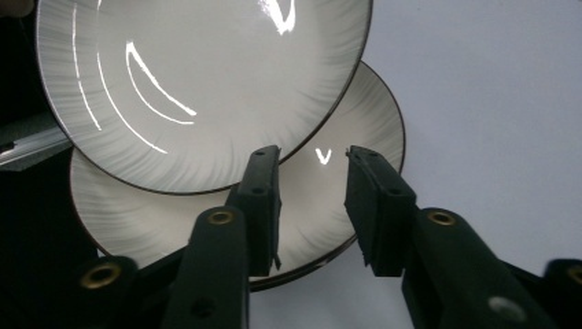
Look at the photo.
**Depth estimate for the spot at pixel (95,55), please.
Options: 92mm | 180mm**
180mm

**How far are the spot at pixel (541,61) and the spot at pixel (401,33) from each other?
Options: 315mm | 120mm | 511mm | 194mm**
120mm

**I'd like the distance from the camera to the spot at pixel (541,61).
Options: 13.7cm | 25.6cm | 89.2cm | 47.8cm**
25.6cm

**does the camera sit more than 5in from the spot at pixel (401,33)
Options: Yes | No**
Yes

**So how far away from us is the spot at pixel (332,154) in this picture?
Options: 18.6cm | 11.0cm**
18.6cm

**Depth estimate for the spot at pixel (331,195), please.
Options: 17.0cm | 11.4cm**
17.0cm

